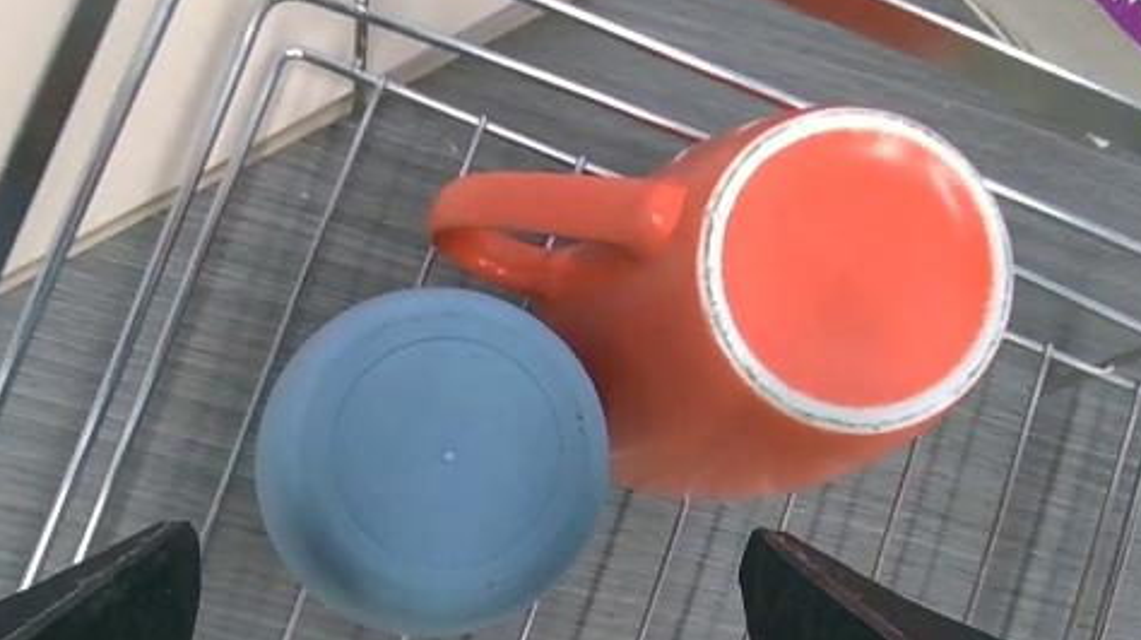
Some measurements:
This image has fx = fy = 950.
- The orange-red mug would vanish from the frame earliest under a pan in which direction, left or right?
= left
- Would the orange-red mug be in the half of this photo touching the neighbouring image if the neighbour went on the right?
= yes
